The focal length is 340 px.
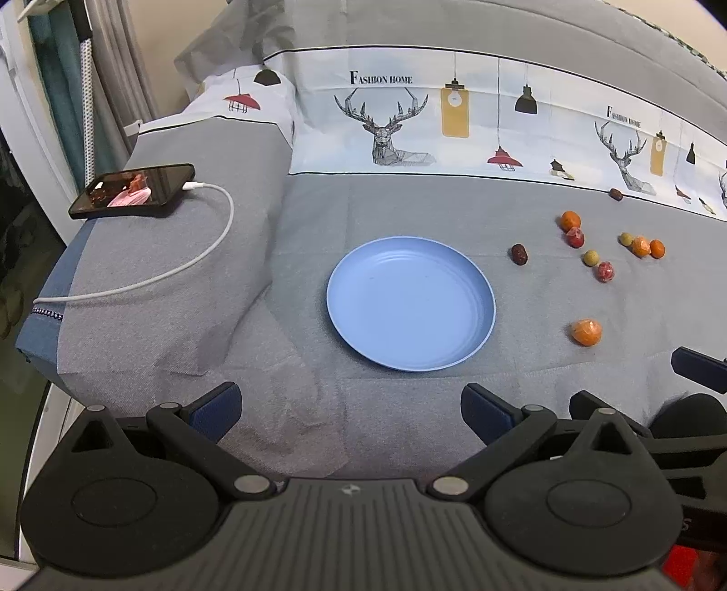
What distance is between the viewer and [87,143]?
47.5 centimetres

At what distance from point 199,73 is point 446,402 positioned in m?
0.840

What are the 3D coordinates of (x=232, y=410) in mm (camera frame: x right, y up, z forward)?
(-49, -43, 125)

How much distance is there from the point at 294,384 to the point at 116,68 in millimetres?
919

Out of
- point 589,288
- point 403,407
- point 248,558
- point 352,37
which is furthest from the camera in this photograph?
point 352,37

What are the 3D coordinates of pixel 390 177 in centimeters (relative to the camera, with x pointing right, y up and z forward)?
(6.5, 22.5, 57.5)

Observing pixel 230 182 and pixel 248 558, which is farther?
pixel 230 182

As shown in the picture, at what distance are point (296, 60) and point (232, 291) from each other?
52.6 cm

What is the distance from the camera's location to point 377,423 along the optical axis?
0.320 m

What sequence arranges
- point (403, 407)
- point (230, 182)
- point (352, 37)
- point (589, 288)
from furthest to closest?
1. point (352, 37)
2. point (589, 288)
3. point (230, 182)
4. point (403, 407)

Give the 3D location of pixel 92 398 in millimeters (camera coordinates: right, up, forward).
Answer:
(-204, -74, 197)

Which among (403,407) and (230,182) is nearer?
(403,407)

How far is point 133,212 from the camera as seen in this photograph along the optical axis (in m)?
0.281

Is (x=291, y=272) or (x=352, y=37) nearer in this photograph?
(x=291, y=272)

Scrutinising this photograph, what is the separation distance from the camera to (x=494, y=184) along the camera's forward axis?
1.845 feet

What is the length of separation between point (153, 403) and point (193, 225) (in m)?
0.172

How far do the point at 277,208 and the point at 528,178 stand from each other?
19.34 inches

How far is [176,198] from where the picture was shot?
300 mm

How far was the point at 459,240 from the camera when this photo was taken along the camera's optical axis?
0.477 meters

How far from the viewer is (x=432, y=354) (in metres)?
0.358

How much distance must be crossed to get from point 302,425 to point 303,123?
0.593 m

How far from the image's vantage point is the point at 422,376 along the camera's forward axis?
0.346 m

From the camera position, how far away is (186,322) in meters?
0.252
